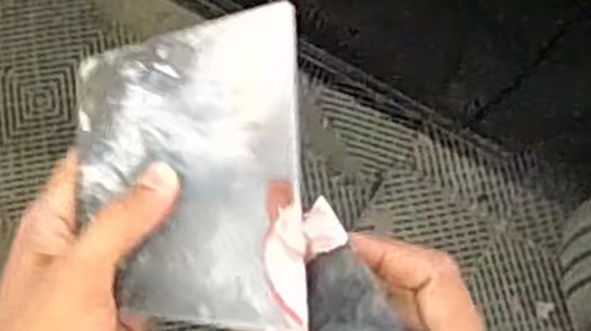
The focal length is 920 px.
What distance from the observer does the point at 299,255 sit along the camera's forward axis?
1.252 feet

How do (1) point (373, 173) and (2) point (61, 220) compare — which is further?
(1) point (373, 173)

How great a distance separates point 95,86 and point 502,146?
122.8 cm

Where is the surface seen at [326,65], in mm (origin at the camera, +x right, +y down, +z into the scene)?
(55, -179, 1653)

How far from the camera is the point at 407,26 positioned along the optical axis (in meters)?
1.64

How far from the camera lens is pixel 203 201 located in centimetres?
39.6

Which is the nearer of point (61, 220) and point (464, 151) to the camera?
point (61, 220)

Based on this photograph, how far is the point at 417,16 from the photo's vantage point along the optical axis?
5.330 ft

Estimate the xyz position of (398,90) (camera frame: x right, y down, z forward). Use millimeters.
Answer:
(181, -134, 1644)

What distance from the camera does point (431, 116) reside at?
1614 mm

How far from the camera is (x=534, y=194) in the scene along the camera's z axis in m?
1.55

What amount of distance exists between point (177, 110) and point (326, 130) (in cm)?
125.7

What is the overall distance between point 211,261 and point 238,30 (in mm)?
107

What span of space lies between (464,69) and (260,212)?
4.092 ft

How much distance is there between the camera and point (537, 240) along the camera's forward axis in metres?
1.55

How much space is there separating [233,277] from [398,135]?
4.125 ft

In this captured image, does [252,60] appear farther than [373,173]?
No

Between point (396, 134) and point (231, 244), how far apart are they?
49.40 inches

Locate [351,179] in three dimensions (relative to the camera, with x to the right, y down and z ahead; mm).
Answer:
(96, 25, 1607)

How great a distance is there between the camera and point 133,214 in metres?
0.38

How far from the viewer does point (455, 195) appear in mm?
1600
